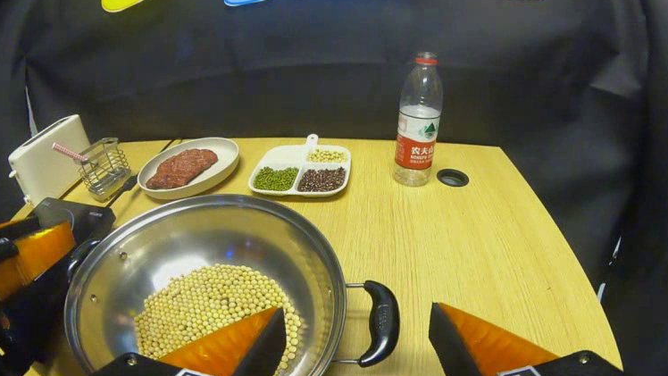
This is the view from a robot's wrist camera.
[INFO] Euclidean distance the pot at x=201, y=241 to point x=468, y=271: 295 millimeters
[INFO] viewer distance to the pot at x=201, y=241: 292 millimeters
[INFO] point x=468, y=271 distance to camera: 275 millimeters
[INFO] point x=413, y=269 or point x=488, y=55 farther away: point x=488, y=55
[INFO] point x=294, y=88 vs point x=252, y=177 farther: point x=294, y=88
[INFO] depth at point x=202, y=85: 554 millimeters
[INFO] est. distance point x=294, y=88 to point x=202, y=85: 217 millimeters
[INFO] distance from camera to point x=213, y=271: 275 millimeters
